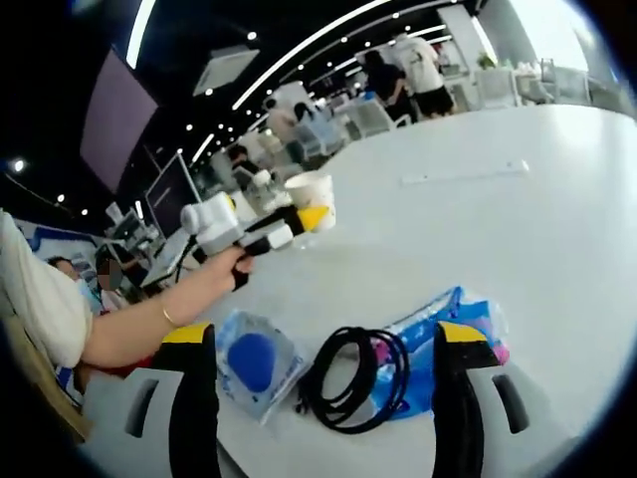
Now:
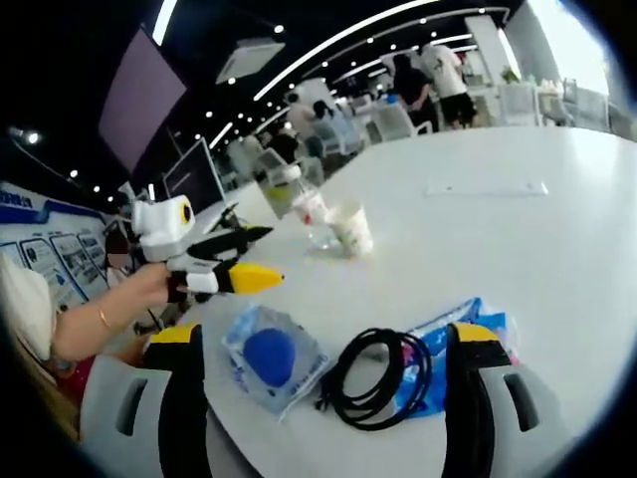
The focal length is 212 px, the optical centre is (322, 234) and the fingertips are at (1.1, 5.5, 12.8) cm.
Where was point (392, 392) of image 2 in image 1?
[367, 393]
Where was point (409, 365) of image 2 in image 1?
[384, 364]
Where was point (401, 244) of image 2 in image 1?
[377, 238]
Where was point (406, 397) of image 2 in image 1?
[385, 398]
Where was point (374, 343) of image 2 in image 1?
[348, 342]
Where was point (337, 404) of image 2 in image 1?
[316, 407]
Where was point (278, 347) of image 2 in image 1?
[259, 351]
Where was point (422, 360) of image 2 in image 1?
[398, 359]
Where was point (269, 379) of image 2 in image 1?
[252, 385]
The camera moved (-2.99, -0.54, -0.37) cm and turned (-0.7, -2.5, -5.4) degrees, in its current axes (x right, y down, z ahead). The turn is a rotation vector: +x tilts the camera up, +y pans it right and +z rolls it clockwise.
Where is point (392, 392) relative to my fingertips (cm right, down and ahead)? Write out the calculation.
Match in image 1: (367, 393)
Lens distortion: too large to triangulate
Depth by eye ≈ 12.7 cm
Right of the camera ≈ 5.6 cm
Down from the camera ≈ 12.6 cm
From the fingertips = (right, down, depth) - fingertips = (5.6, 12.6, 12.7) - (1.1, 5.5, 12.8) = (4.5, 7.1, -0.1) cm
Between the fingers? no
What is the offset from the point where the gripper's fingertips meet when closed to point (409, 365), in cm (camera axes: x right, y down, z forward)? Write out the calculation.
Match in image 1: (384, 364)
Lens distortion: too large to triangulate
Depth by eye ≈ 15.4 cm
Right of the camera ≈ 7.9 cm
Down from the camera ≈ 12.0 cm
From the fingertips = (right, down, depth) - fingertips = (7.9, 12.0, 15.4) - (1.1, 5.5, 12.8) = (6.8, 6.5, 2.6) cm
Between the fingers? no
